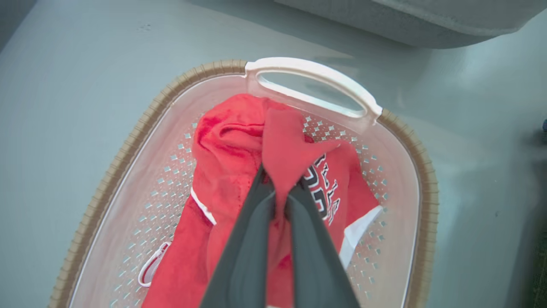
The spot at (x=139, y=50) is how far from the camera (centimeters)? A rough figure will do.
36 cm

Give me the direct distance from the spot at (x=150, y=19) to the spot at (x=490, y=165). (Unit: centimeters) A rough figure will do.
63 cm

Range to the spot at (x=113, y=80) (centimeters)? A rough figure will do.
35 cm

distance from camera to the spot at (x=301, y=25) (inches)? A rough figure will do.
15 in

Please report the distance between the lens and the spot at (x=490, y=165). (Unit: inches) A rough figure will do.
13 in

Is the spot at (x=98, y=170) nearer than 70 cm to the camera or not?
yes

